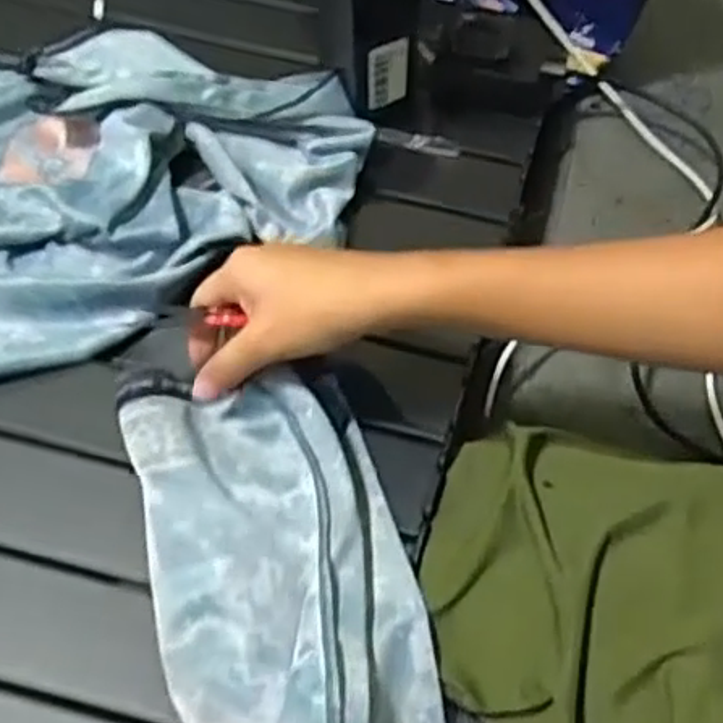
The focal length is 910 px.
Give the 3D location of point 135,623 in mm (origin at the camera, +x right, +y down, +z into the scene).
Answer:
(-107, 125, 458)

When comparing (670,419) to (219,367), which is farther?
(670,419)

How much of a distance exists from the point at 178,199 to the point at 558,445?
0.931 feet

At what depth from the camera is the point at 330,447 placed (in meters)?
0.476

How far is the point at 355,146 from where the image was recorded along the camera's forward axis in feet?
1.997

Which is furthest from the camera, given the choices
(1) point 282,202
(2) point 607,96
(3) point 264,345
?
(2) point 607,96

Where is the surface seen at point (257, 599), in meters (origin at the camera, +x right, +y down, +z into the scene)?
(-0.048, 0.113, 0.451)

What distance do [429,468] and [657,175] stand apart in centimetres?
32.5

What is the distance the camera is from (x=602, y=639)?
1.402 feet

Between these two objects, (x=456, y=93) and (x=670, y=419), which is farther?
(x=456, y=93)

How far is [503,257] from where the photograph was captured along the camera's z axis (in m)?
0.434

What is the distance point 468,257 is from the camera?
435 millimetres

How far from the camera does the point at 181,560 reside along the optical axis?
454mm

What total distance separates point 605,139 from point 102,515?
46.5 centimetres

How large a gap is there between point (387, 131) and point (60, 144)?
8.76 inches

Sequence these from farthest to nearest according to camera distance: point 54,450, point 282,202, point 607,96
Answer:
point 607,96
point 282,202
point 54,450

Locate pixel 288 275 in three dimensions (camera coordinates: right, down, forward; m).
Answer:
(-0.035, -0.044, 0.454)

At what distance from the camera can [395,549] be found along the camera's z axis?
1.522ft

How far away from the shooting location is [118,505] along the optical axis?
1.610 feet

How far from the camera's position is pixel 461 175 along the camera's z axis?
0.636 meters

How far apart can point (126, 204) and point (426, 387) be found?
213 mm

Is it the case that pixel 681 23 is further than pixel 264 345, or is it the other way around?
pixel 681 23

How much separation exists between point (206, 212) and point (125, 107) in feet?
0.296
